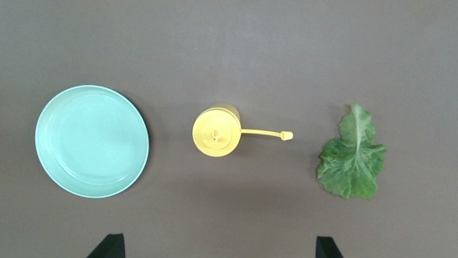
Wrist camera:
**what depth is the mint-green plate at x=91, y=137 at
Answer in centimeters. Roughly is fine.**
roughly 58 cm

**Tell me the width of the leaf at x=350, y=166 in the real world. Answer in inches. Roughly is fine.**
roughly 4 in

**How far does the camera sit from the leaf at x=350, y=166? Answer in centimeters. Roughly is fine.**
roughly 57 cm

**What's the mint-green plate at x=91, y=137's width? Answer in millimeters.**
roughly 200 mm

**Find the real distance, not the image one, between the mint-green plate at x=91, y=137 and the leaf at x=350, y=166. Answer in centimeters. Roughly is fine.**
roughly 46 cm

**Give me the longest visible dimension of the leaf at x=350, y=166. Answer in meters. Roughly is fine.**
roughly 0.16 m

